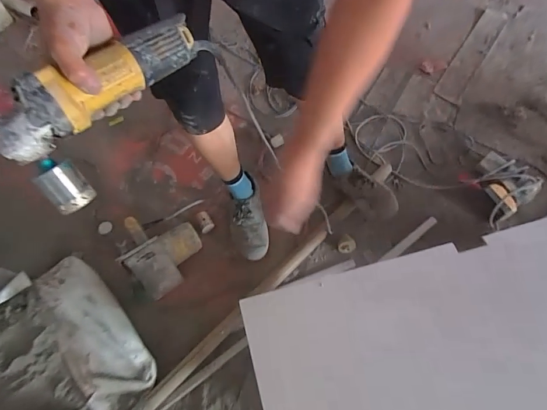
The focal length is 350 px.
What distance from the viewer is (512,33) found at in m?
1.422

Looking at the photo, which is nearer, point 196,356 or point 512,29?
point 196,356

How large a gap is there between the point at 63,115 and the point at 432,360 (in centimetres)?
61.5

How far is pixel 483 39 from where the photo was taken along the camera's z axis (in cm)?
140.9

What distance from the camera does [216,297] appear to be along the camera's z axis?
974 mm

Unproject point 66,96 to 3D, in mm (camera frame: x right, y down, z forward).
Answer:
(-216, -113, 369)

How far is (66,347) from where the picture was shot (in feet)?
2.745

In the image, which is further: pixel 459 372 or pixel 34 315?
pixel 34 315

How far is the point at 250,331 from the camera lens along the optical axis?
583mm

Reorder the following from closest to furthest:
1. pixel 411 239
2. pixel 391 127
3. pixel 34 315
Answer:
pixel 34 315, pixel 411 239, pixel 391 127

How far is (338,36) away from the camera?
1.363 ft

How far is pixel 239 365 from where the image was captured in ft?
2.842

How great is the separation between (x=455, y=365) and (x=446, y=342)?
0.035 metres

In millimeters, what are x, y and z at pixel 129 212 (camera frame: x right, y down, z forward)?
(-450, 25, 1103)

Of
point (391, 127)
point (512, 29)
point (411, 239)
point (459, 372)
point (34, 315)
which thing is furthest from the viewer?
point (512, 29)

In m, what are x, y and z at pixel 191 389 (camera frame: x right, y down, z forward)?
(-0.198, 0.445, 0.854)

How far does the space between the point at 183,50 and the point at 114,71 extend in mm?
98

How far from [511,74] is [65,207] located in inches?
61.01

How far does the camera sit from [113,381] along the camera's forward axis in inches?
32.23

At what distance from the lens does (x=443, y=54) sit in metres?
1.430

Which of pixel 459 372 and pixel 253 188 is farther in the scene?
pixel 253 188

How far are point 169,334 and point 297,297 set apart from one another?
0.475m

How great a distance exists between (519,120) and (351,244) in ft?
2.609
